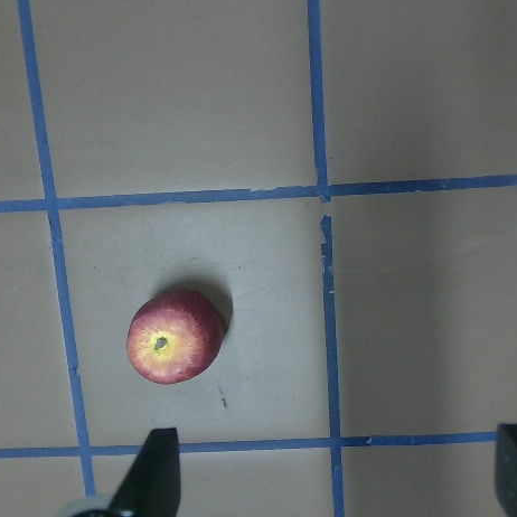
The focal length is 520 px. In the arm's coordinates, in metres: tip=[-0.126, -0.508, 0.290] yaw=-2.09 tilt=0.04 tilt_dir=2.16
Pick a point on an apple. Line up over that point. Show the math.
Apple: at (177, 329)
Spot straight below the gripper: (315, 264)
Offset right in the image ≈ -0.112 m
Offset up in the image ≈ -0.040 m
Image right, in the arm's axes = (cos(yaw), sin(yaw)) = (cos(-2.09), sin(-2.09)) = (-0.496, -0.868)
Image up, in the arm's axes = (-sin(yaw), cos(yaw)) = (0.868, -0.496)
Move = offset right · image right + offset up · image up = -0.112 · (-0.496, -0.868) + (-0.040) · (0.868, -0.496) = (0.021, 0.117) m
New position = tip + move = (-0.126, -0.508) + (0.021, 0.117) = (-0.105, -0.391) m
Length of the move = √(0.021² + 0.117²) = 0.119 m
Lined up to begin with (within 0.02 m)? 0.119 ≥ 0.02, so no
